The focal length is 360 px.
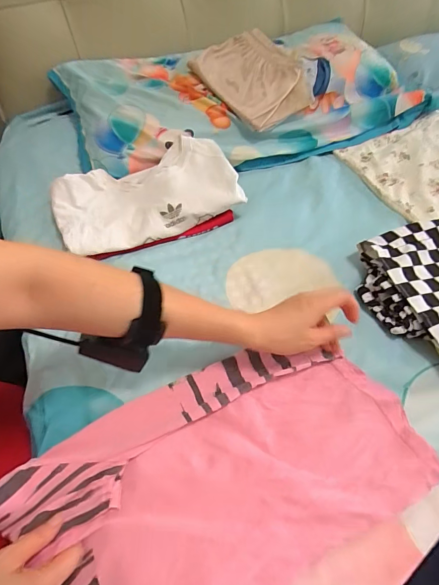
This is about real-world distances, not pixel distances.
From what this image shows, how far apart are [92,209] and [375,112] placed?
618 millimetres

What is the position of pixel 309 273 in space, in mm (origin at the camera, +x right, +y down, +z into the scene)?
(133, -30, 535)

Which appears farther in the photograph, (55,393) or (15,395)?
(15,395)

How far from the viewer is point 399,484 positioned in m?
0.355

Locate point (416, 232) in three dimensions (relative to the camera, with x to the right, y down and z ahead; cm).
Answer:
(28.9, -9.1, 53.2)

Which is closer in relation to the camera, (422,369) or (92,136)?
(422,369)

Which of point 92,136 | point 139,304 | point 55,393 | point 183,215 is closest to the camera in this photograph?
point 139,304

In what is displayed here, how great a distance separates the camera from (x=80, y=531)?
340 millimetres

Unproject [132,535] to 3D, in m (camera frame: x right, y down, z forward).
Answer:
(-0.081, 0.223, 0.339)

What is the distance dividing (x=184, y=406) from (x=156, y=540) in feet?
0.389

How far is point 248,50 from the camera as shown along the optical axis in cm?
74.4

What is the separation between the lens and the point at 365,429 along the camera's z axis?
1.283ft

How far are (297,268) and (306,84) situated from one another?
0.434 m

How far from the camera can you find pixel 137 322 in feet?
1.027

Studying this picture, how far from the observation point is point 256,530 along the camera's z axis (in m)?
0.334

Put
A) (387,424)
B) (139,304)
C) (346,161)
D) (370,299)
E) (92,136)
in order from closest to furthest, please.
1. (139,304)
2. (387,424)
3. (370,299)
4. (92,136)
5. (346,161)

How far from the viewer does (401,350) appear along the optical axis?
1.511 ft

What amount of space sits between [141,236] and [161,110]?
319 millimetres

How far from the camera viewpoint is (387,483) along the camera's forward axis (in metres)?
0.358

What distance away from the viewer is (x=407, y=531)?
1.113 ft

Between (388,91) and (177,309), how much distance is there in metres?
0.764

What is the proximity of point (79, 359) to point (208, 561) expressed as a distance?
0.857 feet

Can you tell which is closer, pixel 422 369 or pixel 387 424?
pixel 387 424
